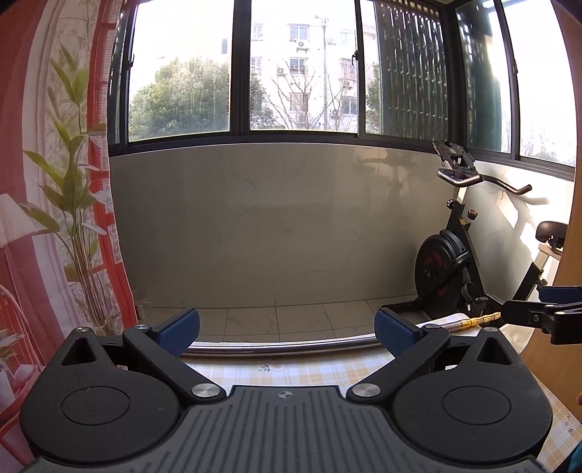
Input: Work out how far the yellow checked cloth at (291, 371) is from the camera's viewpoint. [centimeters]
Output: 54.8 centimeters.
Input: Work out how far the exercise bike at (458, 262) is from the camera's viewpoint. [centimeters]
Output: 114.6 centimeters.
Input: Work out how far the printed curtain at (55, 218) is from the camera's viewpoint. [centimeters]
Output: 56.4 centimeters.
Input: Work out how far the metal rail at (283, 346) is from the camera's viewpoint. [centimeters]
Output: 59.3 centimeters.
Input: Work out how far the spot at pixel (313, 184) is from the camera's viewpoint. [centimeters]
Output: 146.3 centimeters.
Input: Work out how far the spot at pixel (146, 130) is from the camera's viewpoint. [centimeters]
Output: 141.9 centimeters.
